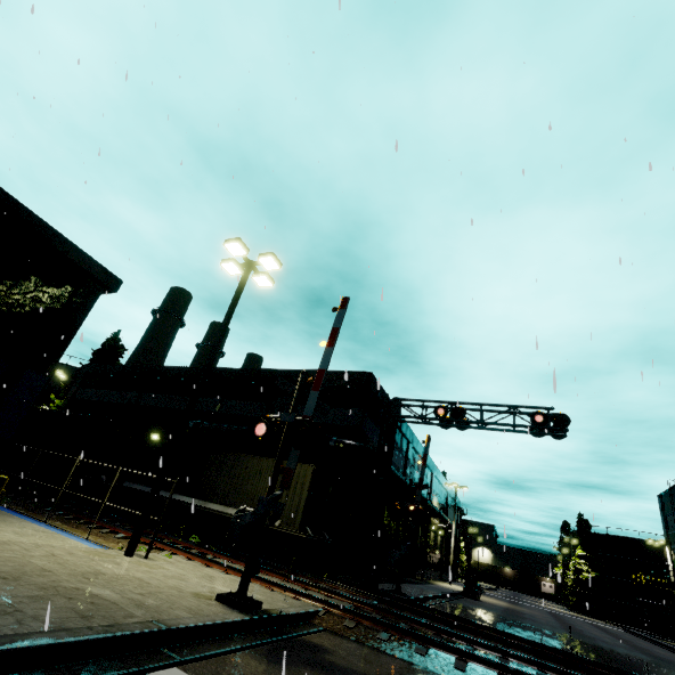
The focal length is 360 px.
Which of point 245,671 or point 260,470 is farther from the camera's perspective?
point 260,470

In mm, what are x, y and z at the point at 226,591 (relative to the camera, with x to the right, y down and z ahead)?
(-2534, 5800, 8021)

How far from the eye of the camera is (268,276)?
14.1m

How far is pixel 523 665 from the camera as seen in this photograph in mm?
8821

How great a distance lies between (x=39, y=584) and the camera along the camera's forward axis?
207 inches

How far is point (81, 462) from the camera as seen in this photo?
20.9 meters

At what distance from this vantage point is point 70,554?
24.9ft

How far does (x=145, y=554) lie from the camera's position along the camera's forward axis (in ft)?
30.7

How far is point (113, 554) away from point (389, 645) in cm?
689

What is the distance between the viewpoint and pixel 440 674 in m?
7.02

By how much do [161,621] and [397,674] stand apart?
4317 mm

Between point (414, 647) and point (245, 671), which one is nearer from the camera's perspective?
point (245, 671)

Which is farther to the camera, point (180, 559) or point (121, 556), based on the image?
point (180, 559)

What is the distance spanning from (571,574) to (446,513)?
48604mm

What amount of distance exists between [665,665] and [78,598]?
27.7 m

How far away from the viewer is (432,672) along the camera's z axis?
7029 millimetres

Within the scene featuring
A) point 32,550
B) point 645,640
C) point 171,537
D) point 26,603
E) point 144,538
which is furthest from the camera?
point 645,640

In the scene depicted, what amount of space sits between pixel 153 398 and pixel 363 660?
2742 centimetres

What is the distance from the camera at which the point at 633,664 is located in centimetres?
1575

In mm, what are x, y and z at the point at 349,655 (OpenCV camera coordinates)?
(216, 6068, 6728)

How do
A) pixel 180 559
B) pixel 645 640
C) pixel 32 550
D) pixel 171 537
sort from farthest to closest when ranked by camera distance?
1. pixel 645 640
2. pixel 171 537
3. pixel 180 559
4. pixel 32 550

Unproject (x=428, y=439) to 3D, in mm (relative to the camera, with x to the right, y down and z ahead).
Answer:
(4842, 5616, 19580)

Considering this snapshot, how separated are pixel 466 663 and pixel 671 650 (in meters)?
37.1
